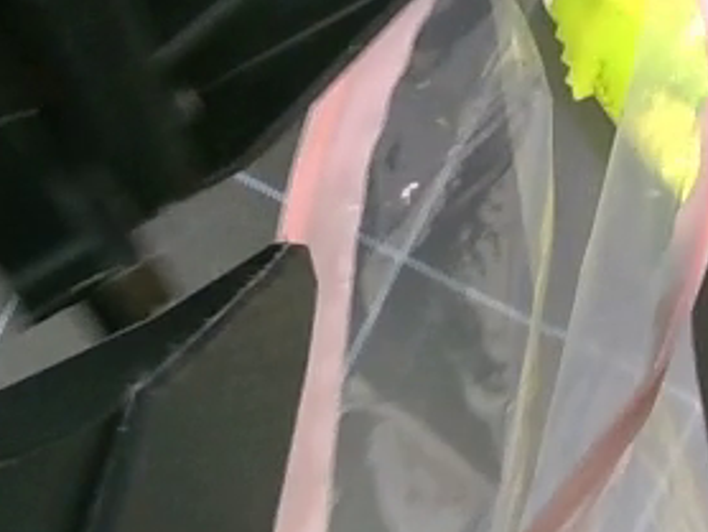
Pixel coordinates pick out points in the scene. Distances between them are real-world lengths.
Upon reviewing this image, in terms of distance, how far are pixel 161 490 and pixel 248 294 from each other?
31mm

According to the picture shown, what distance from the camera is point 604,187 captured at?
0.31m

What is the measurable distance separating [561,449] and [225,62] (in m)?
0.22

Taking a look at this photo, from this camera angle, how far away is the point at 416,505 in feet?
1.08

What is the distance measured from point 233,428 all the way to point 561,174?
0.723 ft

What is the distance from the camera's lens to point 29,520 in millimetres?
72

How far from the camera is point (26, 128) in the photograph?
0.11 meters

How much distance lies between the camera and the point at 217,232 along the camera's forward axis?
13.06 inches

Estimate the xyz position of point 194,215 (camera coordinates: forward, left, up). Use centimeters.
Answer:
(33.2, 5.0, 1.7)

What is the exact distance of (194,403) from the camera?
0.10m

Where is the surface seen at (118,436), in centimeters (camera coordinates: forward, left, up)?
(8.7, 1.9, -1.4)

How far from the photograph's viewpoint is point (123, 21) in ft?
0.37

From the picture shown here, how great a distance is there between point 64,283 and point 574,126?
9.02 inches

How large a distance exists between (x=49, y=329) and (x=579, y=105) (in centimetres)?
18.4

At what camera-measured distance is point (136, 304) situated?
0.12 m

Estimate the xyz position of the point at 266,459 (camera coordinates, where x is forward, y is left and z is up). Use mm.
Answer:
(134, 11, -24)

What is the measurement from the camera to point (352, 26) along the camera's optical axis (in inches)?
5.93
